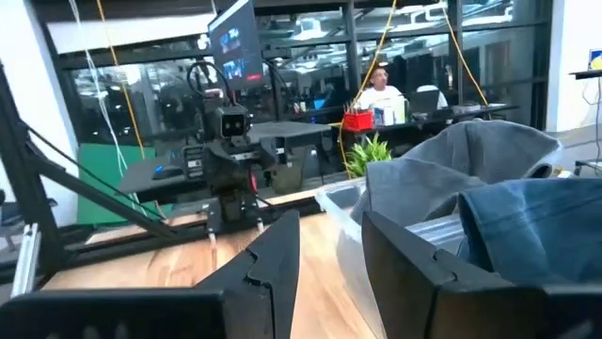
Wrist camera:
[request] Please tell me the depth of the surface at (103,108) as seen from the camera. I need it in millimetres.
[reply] 3270 millimetres
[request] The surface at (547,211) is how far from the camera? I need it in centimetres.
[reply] 24.0 centimetres
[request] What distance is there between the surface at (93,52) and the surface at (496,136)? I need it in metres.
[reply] 3.894 metres
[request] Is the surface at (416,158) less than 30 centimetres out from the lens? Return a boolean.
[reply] False
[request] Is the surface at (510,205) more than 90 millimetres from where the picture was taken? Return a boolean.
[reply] True
